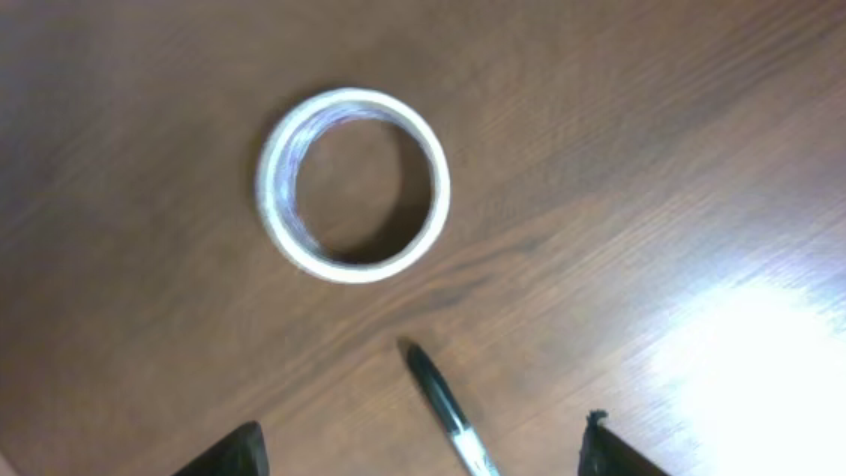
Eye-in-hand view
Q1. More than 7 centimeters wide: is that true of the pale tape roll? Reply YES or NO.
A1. YES

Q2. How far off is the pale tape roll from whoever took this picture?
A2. Roughly 23.6 centimeters from the viewpoint.

